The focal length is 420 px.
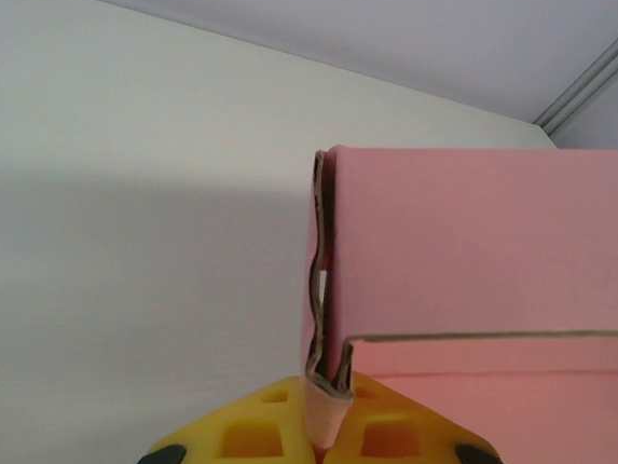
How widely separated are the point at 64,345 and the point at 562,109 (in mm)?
836

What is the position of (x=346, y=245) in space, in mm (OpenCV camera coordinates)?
(6, 2, 66)

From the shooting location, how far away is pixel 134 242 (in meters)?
0.261

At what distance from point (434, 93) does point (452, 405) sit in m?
0.596

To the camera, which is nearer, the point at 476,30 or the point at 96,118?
the point at 96,118

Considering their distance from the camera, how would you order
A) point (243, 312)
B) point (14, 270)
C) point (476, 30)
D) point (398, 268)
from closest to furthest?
point (398, 268) < point (14, 270) < point (243, 312) < point (476, 30)

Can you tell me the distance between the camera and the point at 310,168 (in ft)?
1.255

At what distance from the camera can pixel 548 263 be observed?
0.063 m

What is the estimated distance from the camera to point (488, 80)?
2.178 ft

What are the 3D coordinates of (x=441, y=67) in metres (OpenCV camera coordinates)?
(0.194, -0.240, 0.618)

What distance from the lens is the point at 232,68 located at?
0.429 metres

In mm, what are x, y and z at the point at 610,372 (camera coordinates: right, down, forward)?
(113, 52, 152)

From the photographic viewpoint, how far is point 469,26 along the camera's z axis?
57.0cm

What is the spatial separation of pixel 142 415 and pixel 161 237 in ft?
0.359

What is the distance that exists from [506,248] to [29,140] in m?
0.302

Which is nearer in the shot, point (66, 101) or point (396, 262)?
point (396, 262)

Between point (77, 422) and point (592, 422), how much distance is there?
0.214 metres

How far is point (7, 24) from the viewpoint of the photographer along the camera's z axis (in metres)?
0.331

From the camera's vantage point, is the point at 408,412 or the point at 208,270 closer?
the point at 408,412

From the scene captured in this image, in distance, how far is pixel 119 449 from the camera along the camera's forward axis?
0.191m

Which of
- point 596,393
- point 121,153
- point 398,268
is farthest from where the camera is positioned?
point 121,153

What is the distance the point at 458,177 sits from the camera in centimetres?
7.5
